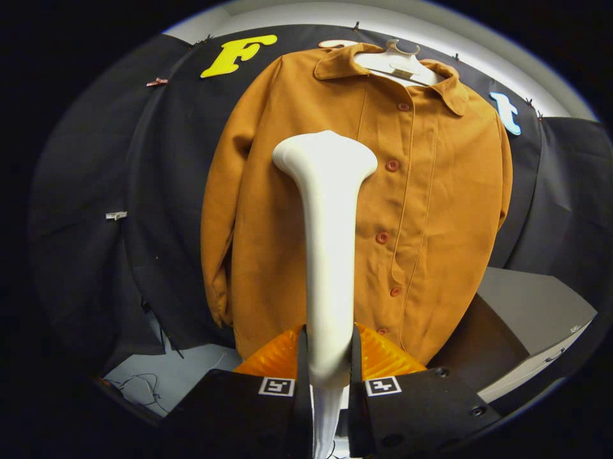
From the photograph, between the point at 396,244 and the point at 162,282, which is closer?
the point at 396,244

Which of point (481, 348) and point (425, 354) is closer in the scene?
point (481, 348)

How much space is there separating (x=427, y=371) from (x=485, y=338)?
0.762ft

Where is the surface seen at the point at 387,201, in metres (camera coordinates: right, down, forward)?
(0.094, -0.039, 0.228)

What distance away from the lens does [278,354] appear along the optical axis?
0.093 m

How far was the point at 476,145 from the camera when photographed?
7.65 inches

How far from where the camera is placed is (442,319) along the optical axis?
0.777ft

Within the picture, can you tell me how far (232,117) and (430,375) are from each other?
12.98 inches

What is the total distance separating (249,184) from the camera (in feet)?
0.804

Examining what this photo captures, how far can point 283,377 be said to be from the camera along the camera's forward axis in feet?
0.236

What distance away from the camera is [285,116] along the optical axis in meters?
0.223

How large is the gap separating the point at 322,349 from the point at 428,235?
20.3 centimetres

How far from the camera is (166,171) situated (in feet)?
2.125

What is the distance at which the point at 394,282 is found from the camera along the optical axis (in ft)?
0.786

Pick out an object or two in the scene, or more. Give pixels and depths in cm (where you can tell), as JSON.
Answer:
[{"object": "white hanger", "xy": [397, 63]}, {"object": "white plastic garment steamer", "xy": [327, 255], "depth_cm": 12.5}, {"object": "orange-brown buttoned shirt", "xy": [430, 210], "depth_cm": 22.2}]

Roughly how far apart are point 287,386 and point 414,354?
0.326 m

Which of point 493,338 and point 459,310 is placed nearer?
point 493,338

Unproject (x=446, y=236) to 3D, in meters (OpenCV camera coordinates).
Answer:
(0.177, 0.008, 0.224)
